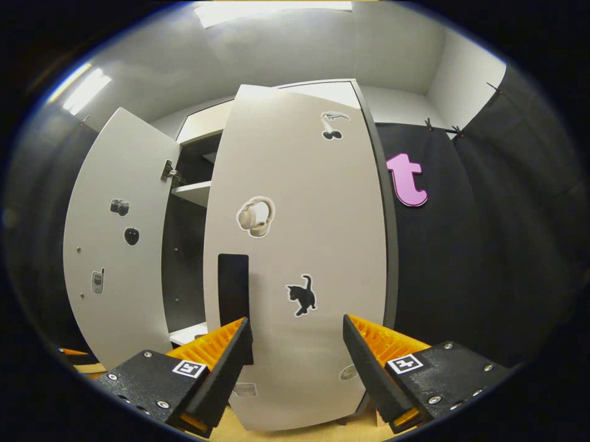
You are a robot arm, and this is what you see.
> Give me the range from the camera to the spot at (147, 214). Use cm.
It's 33.4 centimeters away.
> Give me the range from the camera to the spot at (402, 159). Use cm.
It's 74.5 centimeters away.
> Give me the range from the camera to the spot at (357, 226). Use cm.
It's 27.0 centimeters away.
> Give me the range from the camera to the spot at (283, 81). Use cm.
It's 156.6 centimeters away.
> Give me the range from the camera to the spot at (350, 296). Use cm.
It's 24.7 centimeters away.
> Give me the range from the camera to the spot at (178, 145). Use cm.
It's 41.6 centimeters away.
